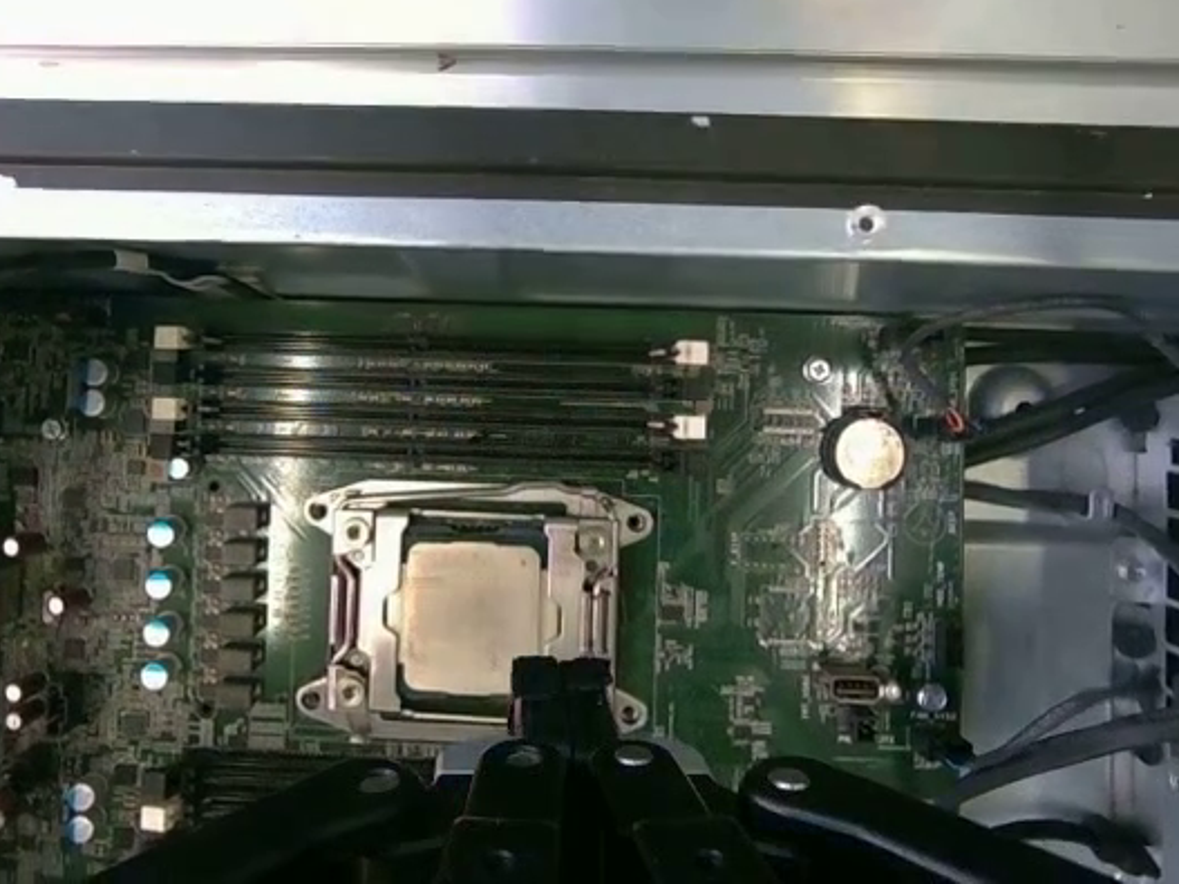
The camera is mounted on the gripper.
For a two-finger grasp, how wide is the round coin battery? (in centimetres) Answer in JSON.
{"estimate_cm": 2.4}
